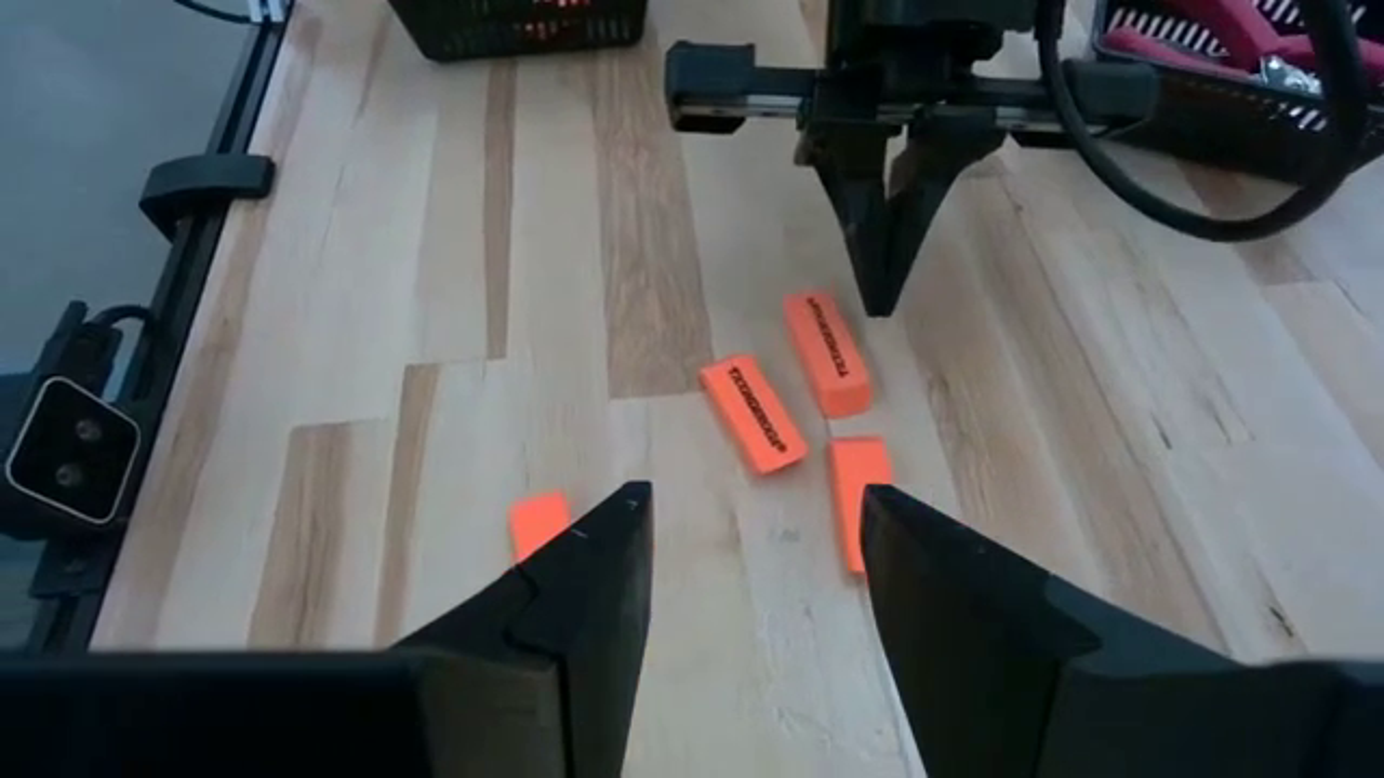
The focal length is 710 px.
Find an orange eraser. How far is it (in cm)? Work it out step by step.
Location: (747, 403)
Opposite edges: (729, 427), (778, 399)
Size in pixels = sqrt((778 - 729)^2 + (427 - 399)^2) = 56 px
Actual size ≈ 2.3 cm
Depth = focal length * actual size / size in pixels = 710 * 2.3 / 56 = 29.2 cm
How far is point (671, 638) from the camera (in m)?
0.25
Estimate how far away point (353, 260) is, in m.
0.33
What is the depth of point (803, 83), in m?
0.27
